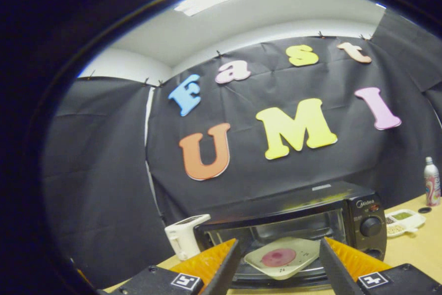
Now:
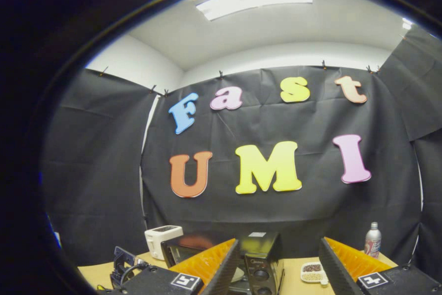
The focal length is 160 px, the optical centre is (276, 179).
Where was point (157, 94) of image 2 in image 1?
[151, 87]
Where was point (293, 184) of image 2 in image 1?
[328, 137]
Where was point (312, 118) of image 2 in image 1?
[327, 76]
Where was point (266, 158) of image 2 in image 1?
[293, 117]
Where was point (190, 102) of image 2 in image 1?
[191, 83]
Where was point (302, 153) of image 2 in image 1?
[328, 108]
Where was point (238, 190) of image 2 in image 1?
[268, 155]
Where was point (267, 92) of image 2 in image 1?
[274, 60]
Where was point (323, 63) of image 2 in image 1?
[320, 33]
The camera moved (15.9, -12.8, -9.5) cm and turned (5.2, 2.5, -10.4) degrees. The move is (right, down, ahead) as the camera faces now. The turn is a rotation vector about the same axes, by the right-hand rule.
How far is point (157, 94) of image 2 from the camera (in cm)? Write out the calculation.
Match in image 1: (151, 87)
Lens distortion: too large to triangulate
Estimated depth ≈ 99.6 cm
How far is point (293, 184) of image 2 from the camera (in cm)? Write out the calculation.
Match in image 1: (328, 137)
Lens distortion: too large to triangulate
Estimated depth ≈ 82.1 cm
